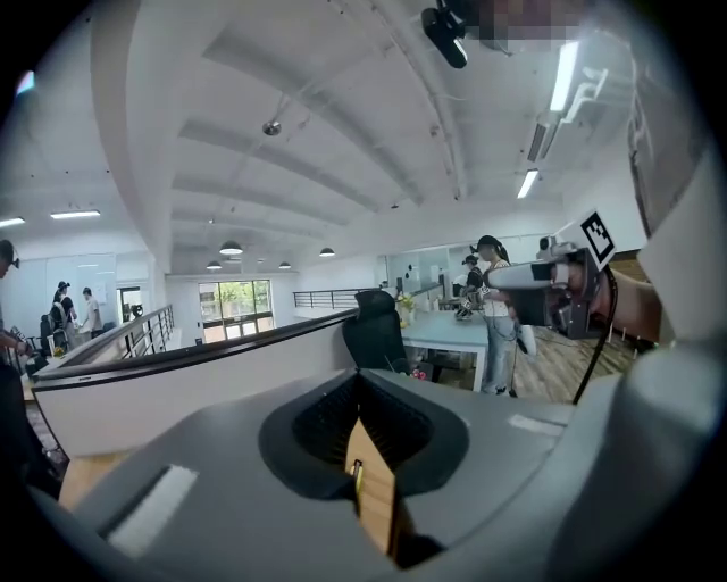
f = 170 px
Tell me the distance between the camera and the point at <515, 281>.
Roughly 0.16 m from the viewpoint.
Depth reading at the point at <255, 198>?
It's 3.74 m away.
Does the point at <468, 176> fall at a range of less than 8 m from the camera?
yep
Not the pixel distance, the real one: how far is the point at <281, 165> from the point at <501, 227>?
Roughly 5.83 m in a straight line.
